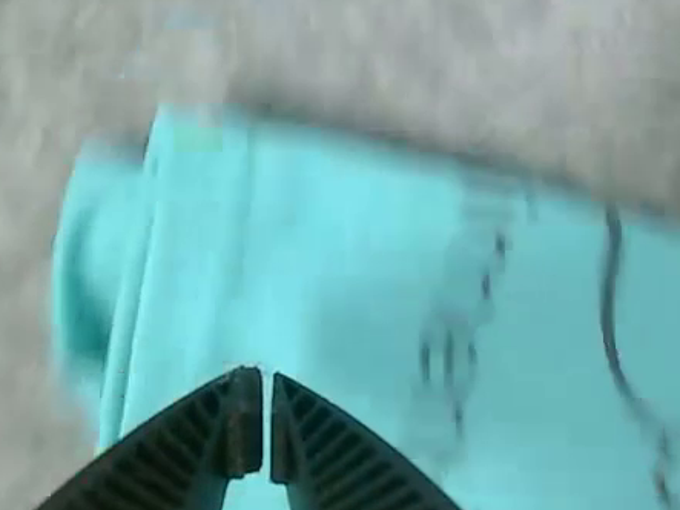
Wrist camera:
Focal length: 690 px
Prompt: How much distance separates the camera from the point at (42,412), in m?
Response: 0.169

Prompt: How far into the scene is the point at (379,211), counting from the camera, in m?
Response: 0.161

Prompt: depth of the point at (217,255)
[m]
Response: 0.157

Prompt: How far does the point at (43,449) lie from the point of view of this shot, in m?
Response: 0.171

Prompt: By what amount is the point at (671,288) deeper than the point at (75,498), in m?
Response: 0.081

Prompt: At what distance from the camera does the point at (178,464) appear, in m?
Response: 0.101

